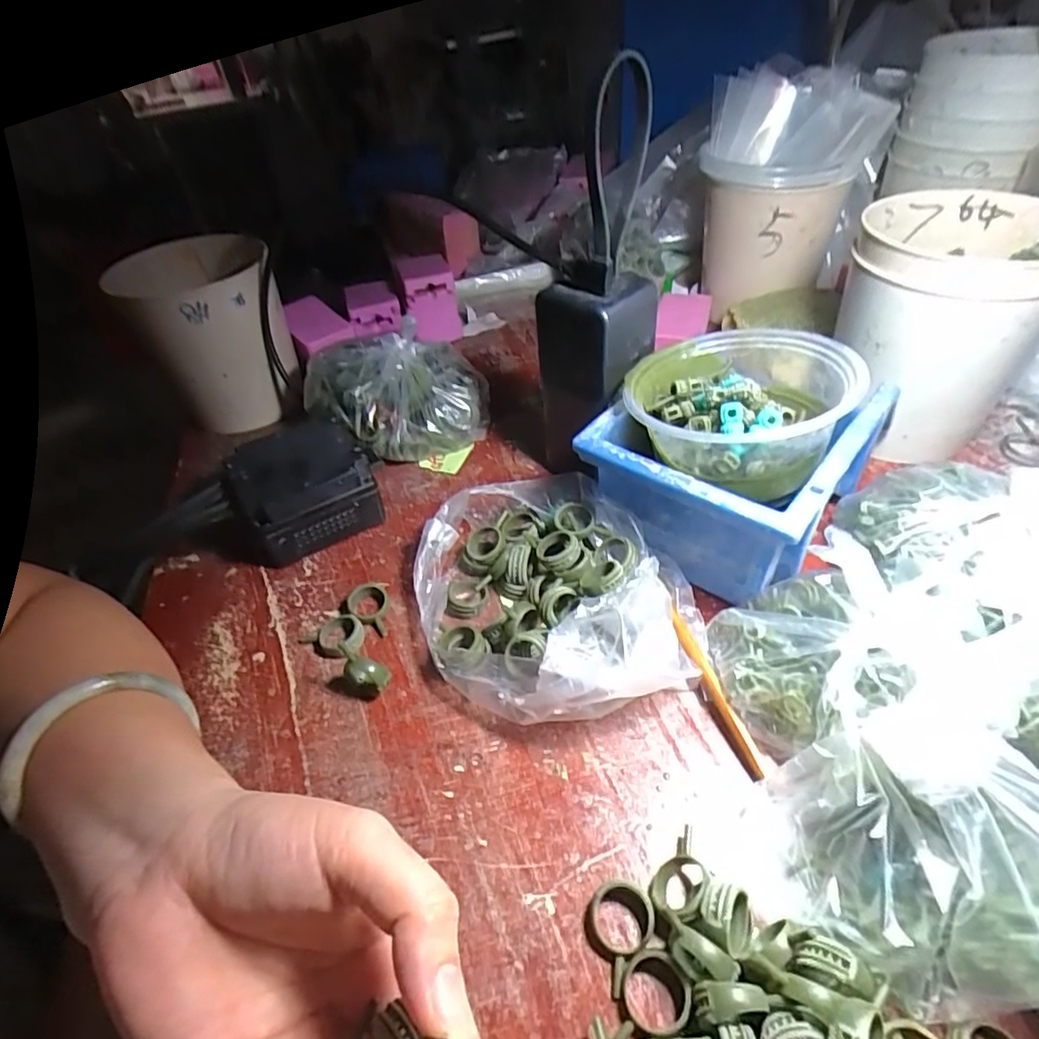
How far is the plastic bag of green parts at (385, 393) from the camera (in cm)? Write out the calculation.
Edges: (304, 393), (488, 393)
Real size ≈ 14.1 cm
Apparent size = 488 − 304 = 184 px
Focal length ≈ 580 px
Depth = focal length × real size / apparent size = 580 × 14.1 / 184 = 44.4 cm
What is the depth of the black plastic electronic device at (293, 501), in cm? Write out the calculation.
Edges: (235, 516), (367, 457)
Real size ≈ 9.5 cm
Apparent size = √((367 − 235)² + (516 − 457)²) = 145 px
Depth = focal length × real size / apparent size = 580 × 9.5 / 145 = 38.0 cm
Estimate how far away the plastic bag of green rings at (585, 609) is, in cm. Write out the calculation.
Edges: (414, 595), (693, 595)
Real size ≈ 15.0 cm
Apparent size = 693 − 414 = 279 px
Depth = focal length × real size / apparent size = 580 × 15.0 / 279 = 31.2 cm
